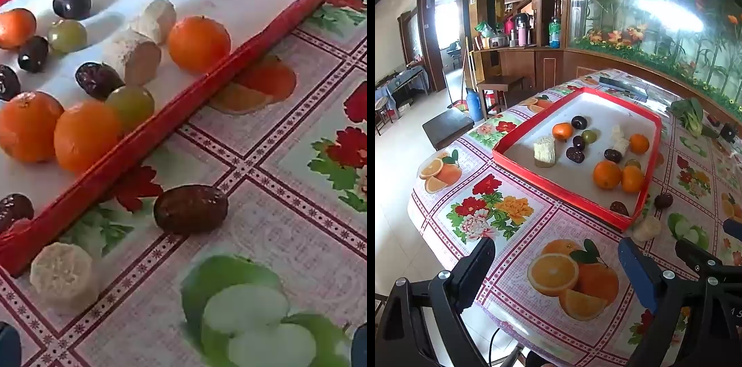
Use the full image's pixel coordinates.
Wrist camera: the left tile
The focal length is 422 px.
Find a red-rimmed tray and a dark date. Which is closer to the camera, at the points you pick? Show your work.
Red-rimmed tray: at (258, 47), depth ≈ 23.6 cm
Dark date: at (191, 210), depth ≈ 18.0 cm
Compare the depths: 18.0 < 23.6
Closer: dark date
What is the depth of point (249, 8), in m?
0.281
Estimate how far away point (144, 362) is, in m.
0.158
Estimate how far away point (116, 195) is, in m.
0.200
